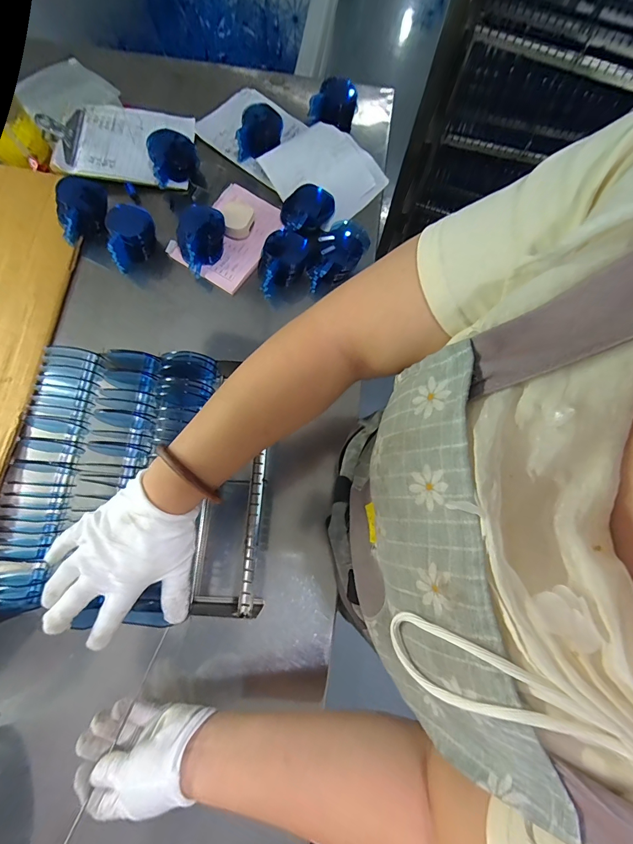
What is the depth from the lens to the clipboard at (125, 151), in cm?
62.3
